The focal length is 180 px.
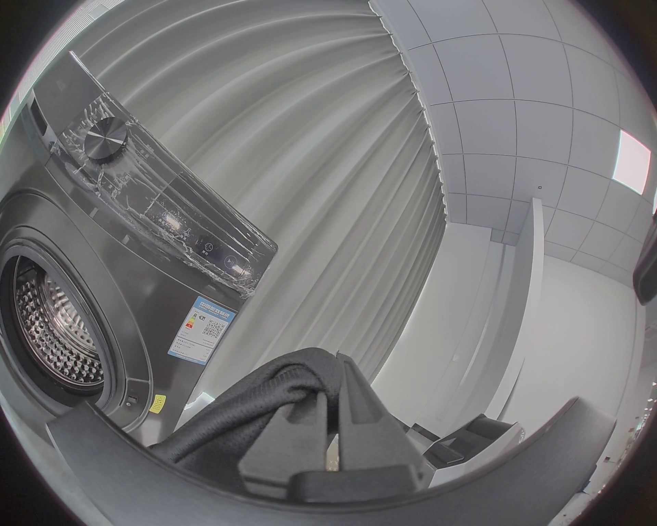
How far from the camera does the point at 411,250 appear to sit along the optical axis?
1678mm

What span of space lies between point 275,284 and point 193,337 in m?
0.638

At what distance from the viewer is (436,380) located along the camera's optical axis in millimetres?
1669

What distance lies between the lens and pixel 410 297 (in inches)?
77.51

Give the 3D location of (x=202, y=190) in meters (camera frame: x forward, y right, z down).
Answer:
(0.194, -0.167, -0.096)

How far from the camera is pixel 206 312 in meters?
0.225

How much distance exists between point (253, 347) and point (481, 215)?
3.043 m

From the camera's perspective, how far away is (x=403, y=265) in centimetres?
164.2

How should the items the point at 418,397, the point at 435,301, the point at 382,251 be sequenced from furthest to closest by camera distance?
1. the point at 435,301
2. the point at 418,397
3. the point at 382,251

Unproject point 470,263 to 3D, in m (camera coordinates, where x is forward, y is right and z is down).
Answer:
(2.084, 1.991, 0.009)

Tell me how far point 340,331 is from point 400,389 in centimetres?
145.4

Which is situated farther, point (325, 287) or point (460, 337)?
point (460, 337)

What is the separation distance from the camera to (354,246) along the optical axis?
1083 millimetres

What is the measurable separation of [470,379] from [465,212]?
225.8 cm

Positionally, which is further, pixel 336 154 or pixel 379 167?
pixel 379 167

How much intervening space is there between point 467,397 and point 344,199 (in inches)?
99.69

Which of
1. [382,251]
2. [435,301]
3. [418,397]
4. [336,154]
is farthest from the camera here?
[435,301]

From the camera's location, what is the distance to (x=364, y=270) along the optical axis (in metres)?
1.196

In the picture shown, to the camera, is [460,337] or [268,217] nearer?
[268,217]

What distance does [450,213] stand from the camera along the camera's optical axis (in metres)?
2.361

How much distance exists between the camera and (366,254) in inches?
46.24

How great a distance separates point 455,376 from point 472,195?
2.309 m

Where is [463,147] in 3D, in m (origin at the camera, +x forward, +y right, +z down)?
(1.433, 1.490, -1.279)
